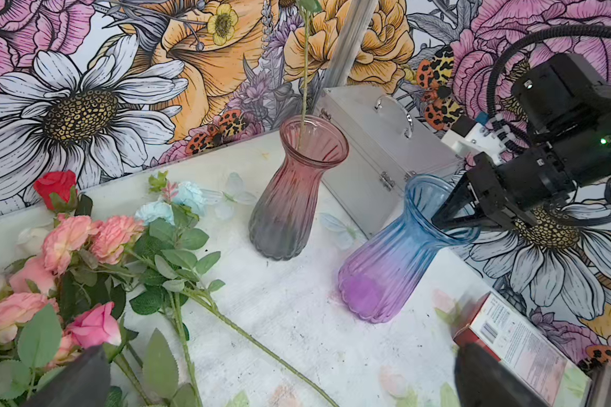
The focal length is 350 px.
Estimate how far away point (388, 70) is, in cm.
79.7
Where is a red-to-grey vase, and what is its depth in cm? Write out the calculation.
Position in the image: (290, 199)
Edges: (275, 259), (322, 118)
Apparent size = √((322 − 275)² + (259 − 118)²) = 149 px
Actual size ≈ 22.6 cm
Depth = focal length × actual size / apparent size = 350 × 22.6 / 149 = 53.1 cm
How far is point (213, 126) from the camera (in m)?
0.734
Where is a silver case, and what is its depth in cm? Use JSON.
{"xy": [383, 146], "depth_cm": 62.4}
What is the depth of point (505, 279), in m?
0.727
